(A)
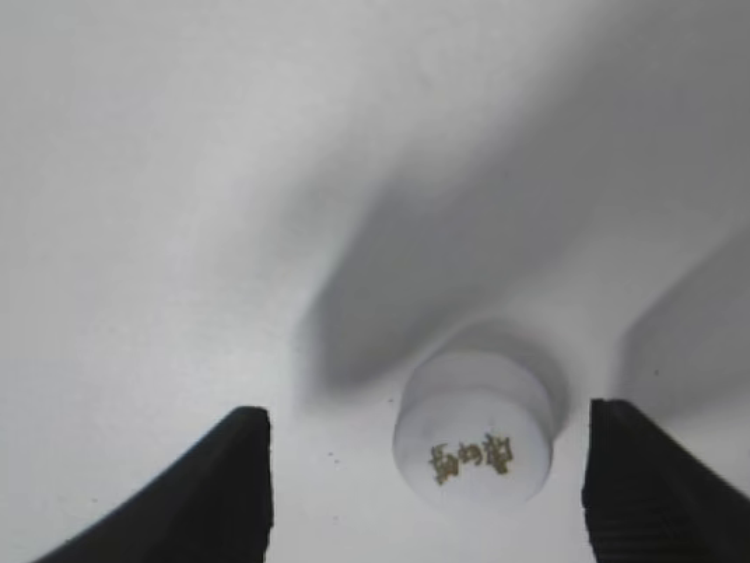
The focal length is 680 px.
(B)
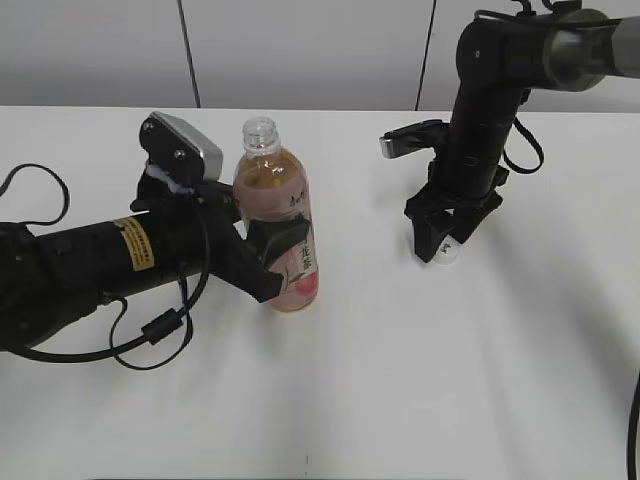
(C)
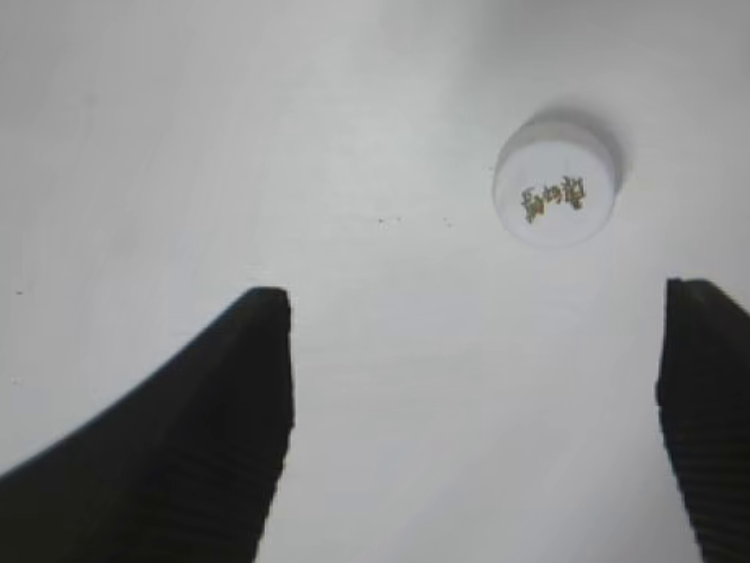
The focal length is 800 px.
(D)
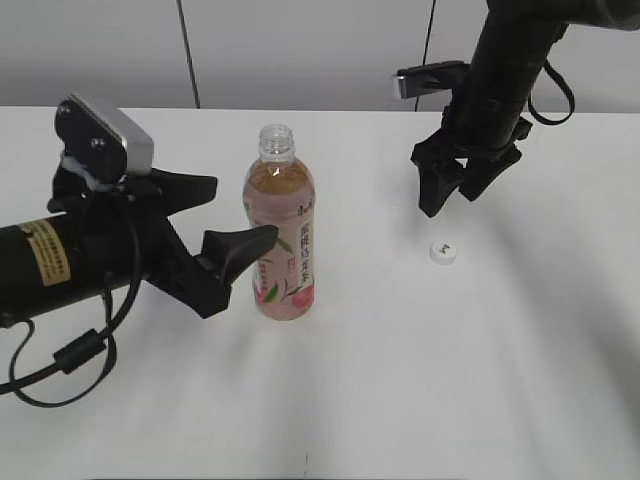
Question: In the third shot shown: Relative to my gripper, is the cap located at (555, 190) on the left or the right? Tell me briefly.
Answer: The lateral correction needed for the cap located at (555, 190) is to the right.

